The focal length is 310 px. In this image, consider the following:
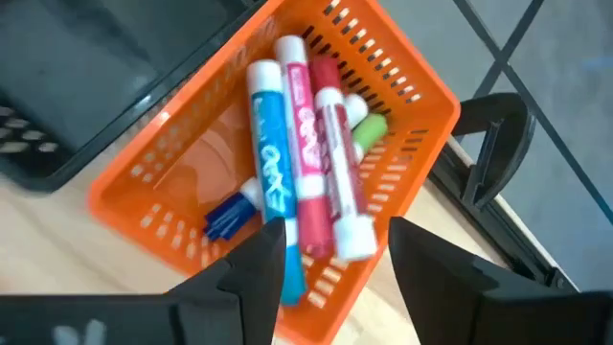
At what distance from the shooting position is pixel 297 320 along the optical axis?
13.8cm

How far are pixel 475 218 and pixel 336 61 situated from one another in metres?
0.165

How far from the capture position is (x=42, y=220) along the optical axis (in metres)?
0.140

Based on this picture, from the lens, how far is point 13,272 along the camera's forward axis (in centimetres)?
13.5

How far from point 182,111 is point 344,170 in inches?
3.09

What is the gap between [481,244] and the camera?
26.0cm

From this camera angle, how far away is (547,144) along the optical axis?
1.802 meters

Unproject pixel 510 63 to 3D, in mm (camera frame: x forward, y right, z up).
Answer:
(1686, 1117, 603)

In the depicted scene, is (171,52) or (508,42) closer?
(171,52)

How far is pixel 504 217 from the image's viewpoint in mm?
247

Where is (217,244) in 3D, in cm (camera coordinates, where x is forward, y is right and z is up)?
(15.8, -4.6, -3.6)

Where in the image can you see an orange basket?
(144,182)

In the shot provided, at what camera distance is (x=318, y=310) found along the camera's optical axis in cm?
14.3

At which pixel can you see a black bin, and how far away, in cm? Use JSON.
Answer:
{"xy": [57, 105], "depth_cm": 14.3}

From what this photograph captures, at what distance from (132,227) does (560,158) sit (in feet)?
7.784

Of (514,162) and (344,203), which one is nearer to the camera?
(344,203)

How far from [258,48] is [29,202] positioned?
0.418ft

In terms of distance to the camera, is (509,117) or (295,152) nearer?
(295,152)

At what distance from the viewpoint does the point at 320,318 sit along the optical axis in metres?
0.140
